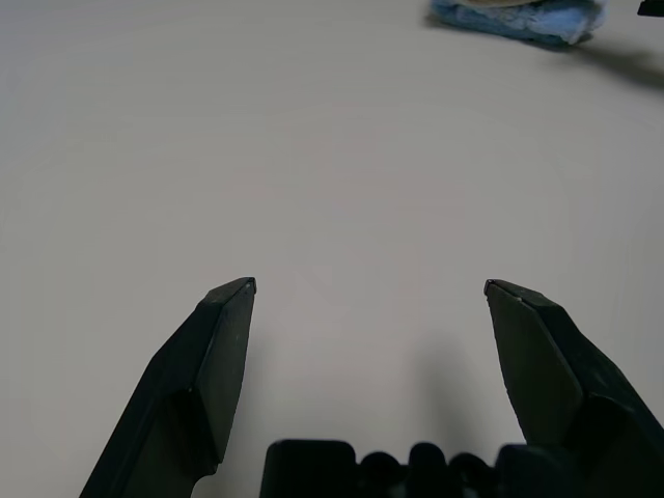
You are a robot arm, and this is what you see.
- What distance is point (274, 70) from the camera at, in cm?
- 38.1 cm
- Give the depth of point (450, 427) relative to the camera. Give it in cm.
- 15.4 cm
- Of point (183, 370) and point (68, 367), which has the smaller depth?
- point (183, 370)
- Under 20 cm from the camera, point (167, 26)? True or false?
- false
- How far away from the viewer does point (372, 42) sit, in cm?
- 44.6 cm
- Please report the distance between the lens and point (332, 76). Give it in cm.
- 37.5 cm
